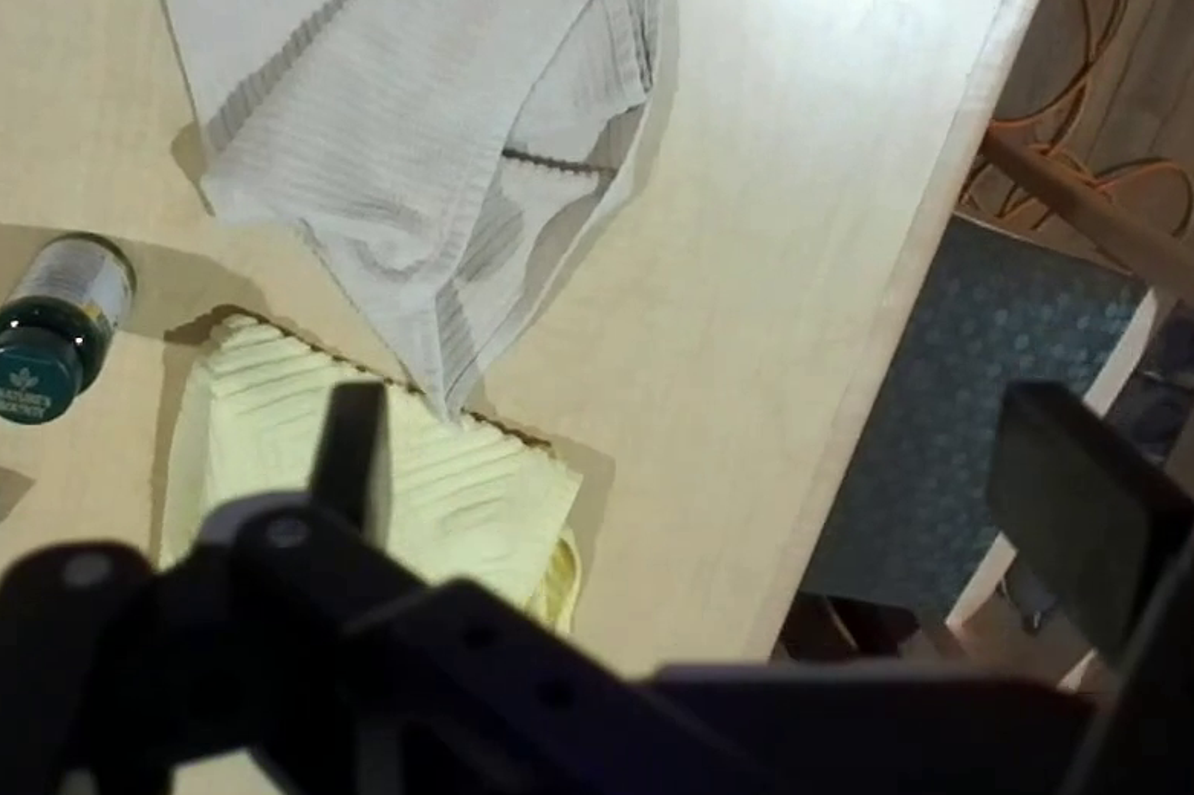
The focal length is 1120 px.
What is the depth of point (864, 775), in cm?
8.5
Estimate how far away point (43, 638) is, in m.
0.097
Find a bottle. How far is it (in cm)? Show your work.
Location: (49, 332)
Endpoints: (3, 303), (106, 354)
Apparent size = sqrt((106 - 3)^2 + (354 - 303)^2) = 115 px
True size ≈ 4.7 cm
Distance = focal length * true size / apparent size = 1120 * 4.7 / 115 = 45.8 cm
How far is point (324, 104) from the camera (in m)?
0.498
